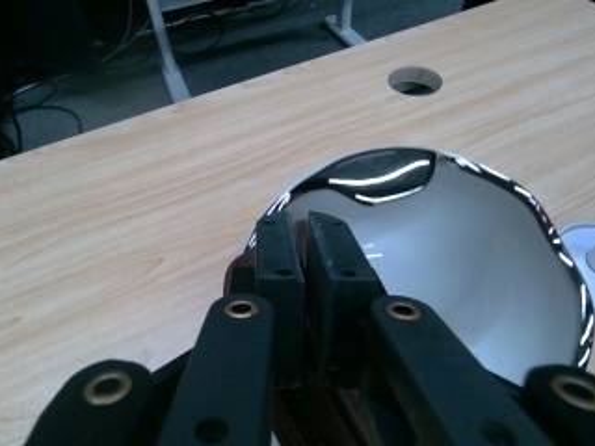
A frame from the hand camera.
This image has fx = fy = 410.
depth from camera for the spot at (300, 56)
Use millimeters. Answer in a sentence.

Looking through the camera, the spot at (300, 56) is about 1698 mm away.

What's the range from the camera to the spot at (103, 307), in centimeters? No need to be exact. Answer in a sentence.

The distance from the camera to the spot at (103, 307) is 25 cm.

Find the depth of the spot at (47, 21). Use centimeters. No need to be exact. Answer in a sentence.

In this image, the depth of the spot at (47, 21) is roughly 128 cm.

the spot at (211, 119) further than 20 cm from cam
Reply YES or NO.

YES

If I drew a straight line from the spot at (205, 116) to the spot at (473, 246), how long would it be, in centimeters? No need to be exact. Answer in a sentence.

Taking depth into account, the spot at (205, 116) and the spot at (473, 246) are 27 cm apart.

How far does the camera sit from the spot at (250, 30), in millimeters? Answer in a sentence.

The distance from the camera to the spot at (250, 30) is 1844 mm.

